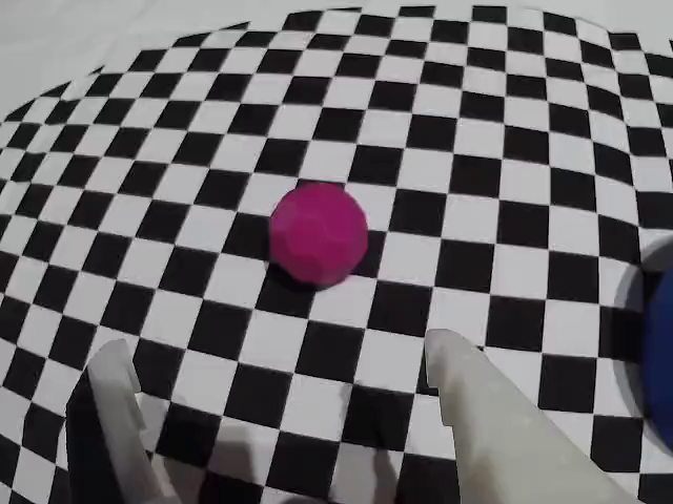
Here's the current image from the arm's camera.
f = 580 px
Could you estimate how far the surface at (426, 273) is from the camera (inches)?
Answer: 8.0 in.
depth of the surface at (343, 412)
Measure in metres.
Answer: 0.177 m.
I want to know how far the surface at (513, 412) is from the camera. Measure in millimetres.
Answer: 85 mm.
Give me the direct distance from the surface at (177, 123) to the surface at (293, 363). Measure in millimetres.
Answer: 135 mm.
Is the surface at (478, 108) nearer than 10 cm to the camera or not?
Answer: No.
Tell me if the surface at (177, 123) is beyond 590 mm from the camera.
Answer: No.
